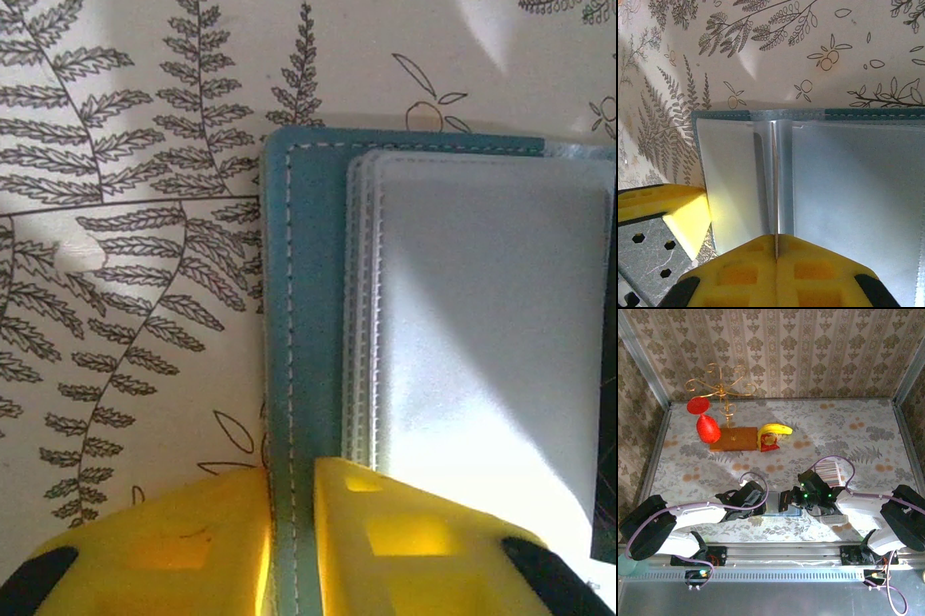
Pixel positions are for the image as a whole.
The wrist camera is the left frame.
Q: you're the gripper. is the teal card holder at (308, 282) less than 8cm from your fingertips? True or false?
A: True
